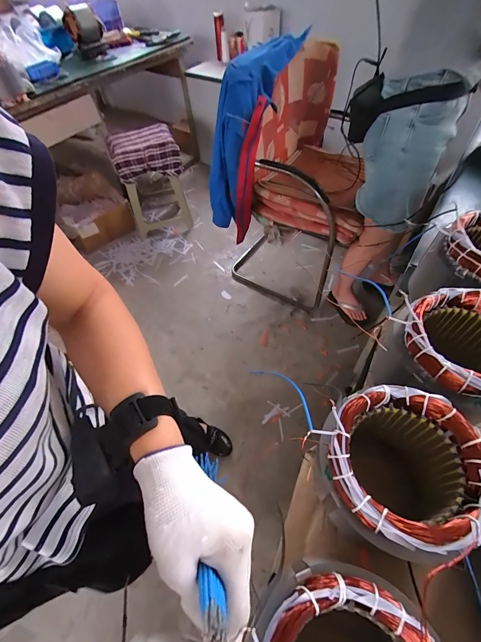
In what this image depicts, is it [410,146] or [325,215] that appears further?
[325,215]

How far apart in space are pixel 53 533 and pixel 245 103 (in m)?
1.188

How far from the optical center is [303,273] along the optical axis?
5.721 feet

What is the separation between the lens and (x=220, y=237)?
73.48 inches

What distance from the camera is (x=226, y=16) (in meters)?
1.683

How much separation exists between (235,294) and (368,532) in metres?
1.422

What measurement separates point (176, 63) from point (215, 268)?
1215 mm

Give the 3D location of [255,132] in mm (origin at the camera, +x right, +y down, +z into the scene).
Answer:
(51, -649, 1008)

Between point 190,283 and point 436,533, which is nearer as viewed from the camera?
point 436,533

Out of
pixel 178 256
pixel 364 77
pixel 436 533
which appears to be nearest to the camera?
pixel 436 533

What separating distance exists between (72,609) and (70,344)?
1.917 feet

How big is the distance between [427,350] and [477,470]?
0.122 m

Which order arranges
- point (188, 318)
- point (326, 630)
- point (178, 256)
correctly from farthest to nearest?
point (178, 256) → point (188, 318) → point (326, 630)

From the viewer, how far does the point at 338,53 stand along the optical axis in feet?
3.458

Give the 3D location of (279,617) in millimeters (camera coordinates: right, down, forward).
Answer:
(29, 221, 218)

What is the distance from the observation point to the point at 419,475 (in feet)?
1.256

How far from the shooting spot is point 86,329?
280 mm

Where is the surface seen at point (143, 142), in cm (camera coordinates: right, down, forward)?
(-54.1, -99.5, 162.8)

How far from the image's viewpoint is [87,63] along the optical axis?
5.740 feet

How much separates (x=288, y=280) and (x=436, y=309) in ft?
4.352

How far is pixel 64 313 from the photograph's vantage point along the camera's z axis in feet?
0.913

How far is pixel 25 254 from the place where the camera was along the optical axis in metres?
0.216

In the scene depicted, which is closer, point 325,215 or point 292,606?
point 292,606
